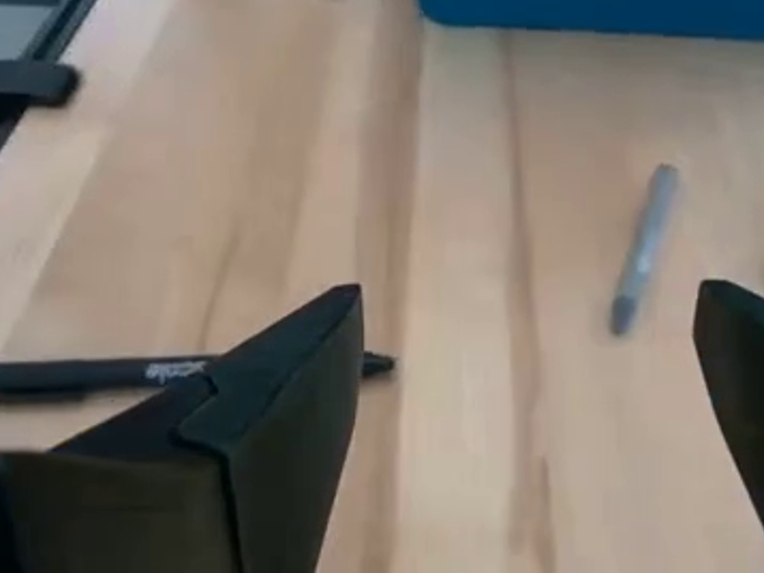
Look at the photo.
Operator question: how far should I jog the arm left/right and up/down to center on the black pen at (140, 375), in inches? Format: JSON Positive means left and down.
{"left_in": 4.6, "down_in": 3.2}
The grey pen at (638, 249): nearer than 10in to the end effector's fingertips? Format: JSON
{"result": true}
How far from the camera would you say the black pen at (140, 375) is, in inches? Format: JSON
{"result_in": 9.0}
